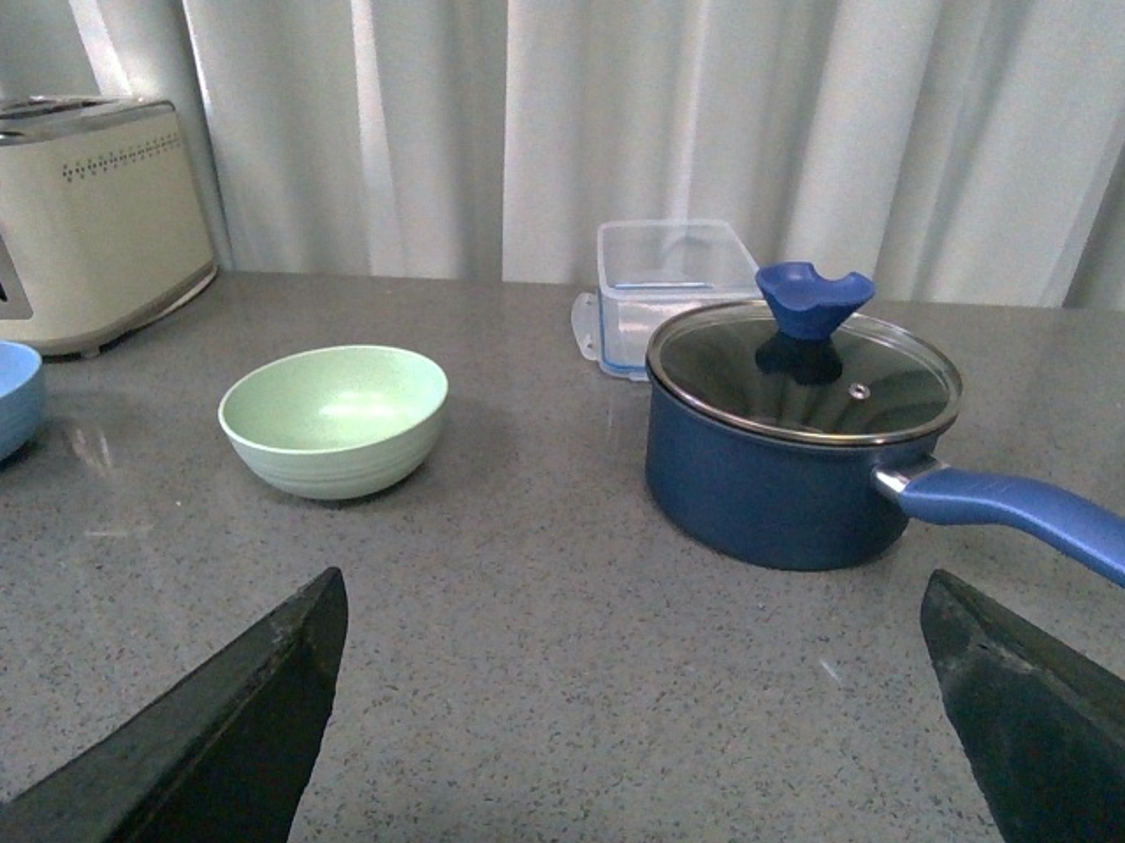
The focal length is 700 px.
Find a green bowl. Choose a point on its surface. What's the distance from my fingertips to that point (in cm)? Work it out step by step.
Where the fingertips would meet: pixel (618, 587), depth ≈ 10.0 cm
Green bowl: pixel (329, 422), depth ≈ 48.2 cm
Forward = object depth − fingertip depth = 48.2 − 10.0 = 38.2 cm
Right of the fingertips ≈ -16.9 cm
Down from the fingertips ≈ -2.8 cm
Straight-line distance = √(forward² + right² + down²) = √(38.2² + (-16.9)² + (-2.8)²) = 41.9 cm
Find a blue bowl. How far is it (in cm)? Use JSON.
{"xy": [21, 364], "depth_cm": 47.2}
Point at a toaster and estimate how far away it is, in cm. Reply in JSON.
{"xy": [108, 246], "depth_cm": 59.7}
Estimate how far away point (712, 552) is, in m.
0.39
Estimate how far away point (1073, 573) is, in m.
0.38
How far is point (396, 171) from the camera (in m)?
0.71
